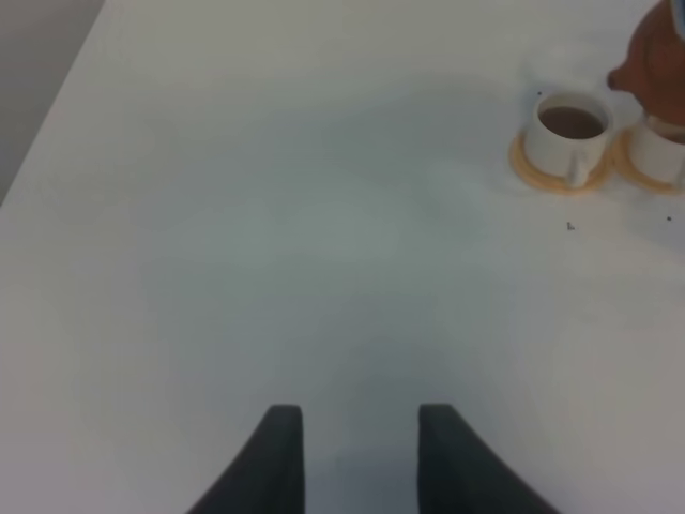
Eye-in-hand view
> pixel (462,474) vs pixel (37,268), which is further away
pixel (37,268)
> Identify whichever of pixel (215,177) and pixel (530,307) lies farther from the camera.
pixel (215,177)
> Which is the more faraway one, pixel (299,271) or pixel (42,493)?
pixel (299,271)
> Pixel (163,235) is how far from the camera in inches? No need to be exact. Leave out the unit.
16
